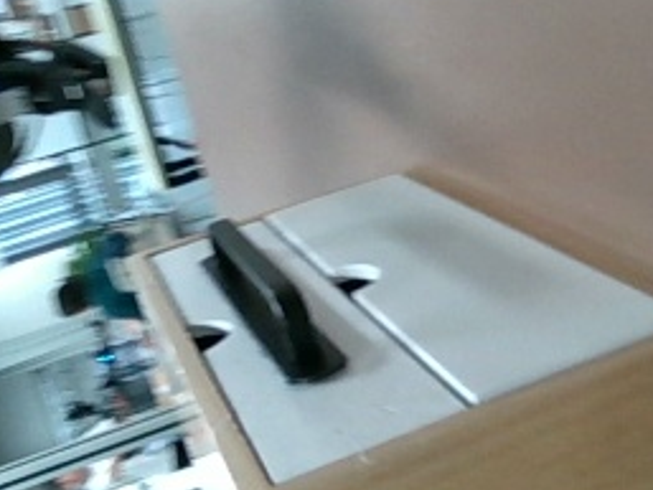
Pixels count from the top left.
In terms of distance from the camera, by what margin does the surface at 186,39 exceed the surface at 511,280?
969mm

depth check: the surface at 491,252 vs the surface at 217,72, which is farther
the surface at 217,72

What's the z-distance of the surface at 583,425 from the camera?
382mm

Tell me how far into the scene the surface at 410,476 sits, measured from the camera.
358mm

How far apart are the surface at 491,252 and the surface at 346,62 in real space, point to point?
302mm

